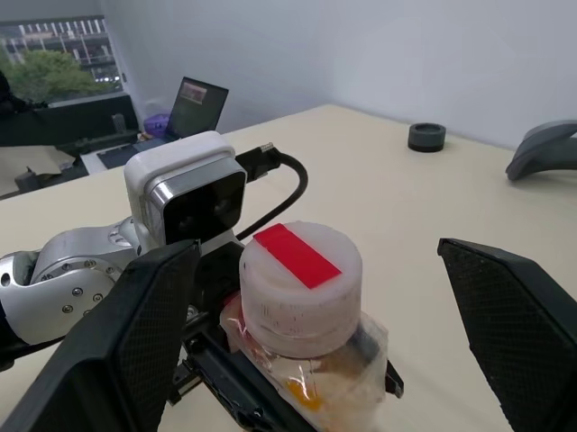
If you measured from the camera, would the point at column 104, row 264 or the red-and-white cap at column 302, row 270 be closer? the red-and-white cap at column 302, row 270
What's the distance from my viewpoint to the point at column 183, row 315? 8.7 centimeters
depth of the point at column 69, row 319 19.7 centimeters
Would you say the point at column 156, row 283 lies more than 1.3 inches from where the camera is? yes
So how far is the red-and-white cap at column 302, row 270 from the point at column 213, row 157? 7.1 centimeters
